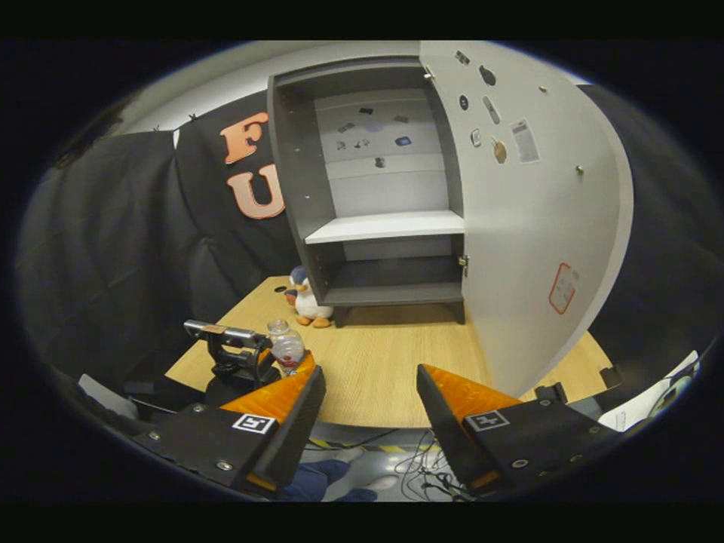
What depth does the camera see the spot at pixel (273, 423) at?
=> Somewhere near 0.072 metres.
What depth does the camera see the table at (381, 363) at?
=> Somewhere near 0.582 metres.
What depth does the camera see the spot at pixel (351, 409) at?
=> Somewhere near 0.450 metres.
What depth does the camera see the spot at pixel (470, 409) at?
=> Somewhere near 0.084 metres.
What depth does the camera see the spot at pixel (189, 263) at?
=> Somewhere near 1.089 metres.
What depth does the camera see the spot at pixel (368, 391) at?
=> Somewhere near 0.495 metres.
